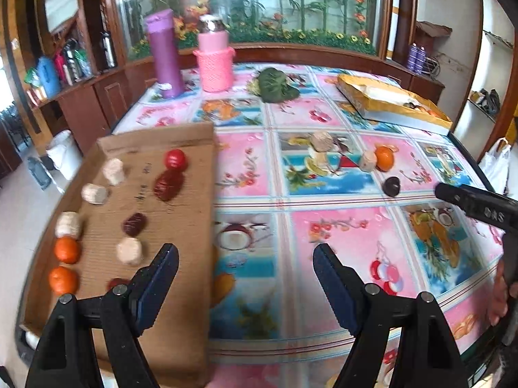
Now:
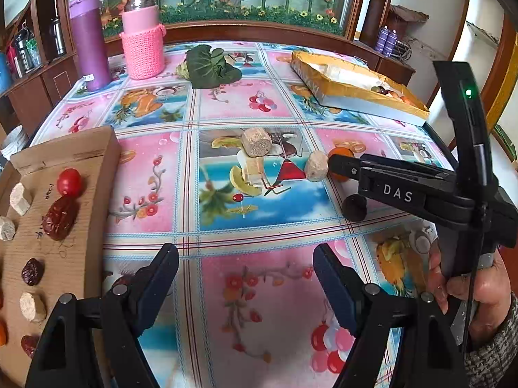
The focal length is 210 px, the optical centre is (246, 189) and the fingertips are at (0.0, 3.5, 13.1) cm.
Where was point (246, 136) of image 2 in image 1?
[315, 136]
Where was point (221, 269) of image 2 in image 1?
[306, 219]
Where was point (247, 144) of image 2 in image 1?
[316, 141]
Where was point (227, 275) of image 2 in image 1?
[310, 222]
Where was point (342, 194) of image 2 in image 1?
[383, 179]
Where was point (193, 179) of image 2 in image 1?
[279, 163]
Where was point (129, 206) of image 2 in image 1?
[231, 179]
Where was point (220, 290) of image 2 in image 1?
[306, 232]
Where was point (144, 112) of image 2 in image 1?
[227, 117]
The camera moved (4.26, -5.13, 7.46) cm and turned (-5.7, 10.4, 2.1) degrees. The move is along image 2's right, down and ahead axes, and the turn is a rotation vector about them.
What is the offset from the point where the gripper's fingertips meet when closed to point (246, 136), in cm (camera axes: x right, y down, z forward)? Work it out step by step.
Same point in image 1: (315, 136)
Lens distortion: too large to triangulate
Depth by eye: about 20.5 cm
Right of the camera = (x - centre x) * depth / focal length = (246 - 246) * 20.5 / 210 = 0.0 cm
Down from the camera = (y - centre y) * depth / focal length = (136 - 189) * 20.5 / 210 = -5.2 cm
Offset = (right, down, depth) - fingertips = (0.0, -5.2, 20.5) - (0.0, 3.5, 13.1) = (0.0, -8.7, 7.4) cm
Between the fingers? no
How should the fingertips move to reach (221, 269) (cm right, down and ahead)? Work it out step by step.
Same point in image 1: (306, 219)
Lens distortion: small
With the camera's turn undone = (306, 219) rotated by (5.7, -10.4, -2.1) degrees = (267, 196)
Shift in y = 196 - 269 = -73 px
Pixels from centre = 196 - 189 = 7 px
Depth = (focal length * move down - pixels from centre * move ahead) / shift = (210 * (-5.13) - 7 * 7.46) / (-73) = (-1077.3 - 52.22) / (-73) = -1129.52 / (-73) = 15.5 cm
Right of the camera: about -1.9 cm
Down from the camera: about 6.3 cm
Offset = (right, down, depth) - fingertips = (-1.9, 6.3, 15.5) - (0.0, 3.5, 13.1) = (-1.9, 2.8, 2.4) cm
Between the fingers? no
